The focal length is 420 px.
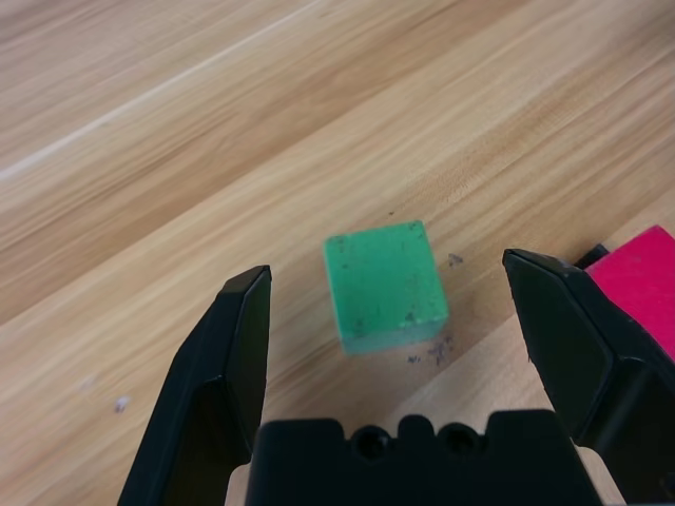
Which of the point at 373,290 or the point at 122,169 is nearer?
the point at 373,290

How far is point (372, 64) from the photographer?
0.24m

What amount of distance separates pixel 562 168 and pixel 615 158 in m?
0.03

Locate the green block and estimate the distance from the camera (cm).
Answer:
(384,283), 15.1 cm

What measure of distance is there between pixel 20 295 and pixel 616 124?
31.4 centimetres

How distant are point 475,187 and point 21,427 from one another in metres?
0.23

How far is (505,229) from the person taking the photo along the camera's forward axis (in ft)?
0.65

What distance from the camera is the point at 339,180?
0.705 feet

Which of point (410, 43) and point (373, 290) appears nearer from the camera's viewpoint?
point (373, 290)

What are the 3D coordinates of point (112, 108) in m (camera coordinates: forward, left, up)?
(0.243, 0.133, 0.087)

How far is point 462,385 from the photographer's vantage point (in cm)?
17.3

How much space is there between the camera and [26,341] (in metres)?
0.19

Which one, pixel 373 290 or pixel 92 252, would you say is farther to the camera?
pixel 92 252

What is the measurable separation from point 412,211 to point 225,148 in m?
0.11

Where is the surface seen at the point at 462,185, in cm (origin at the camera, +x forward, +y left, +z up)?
(21.0, -6.3, 3.5)

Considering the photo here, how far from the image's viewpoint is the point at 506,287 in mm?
188

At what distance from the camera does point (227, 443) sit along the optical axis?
3.29 inches

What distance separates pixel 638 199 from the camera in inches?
7.92
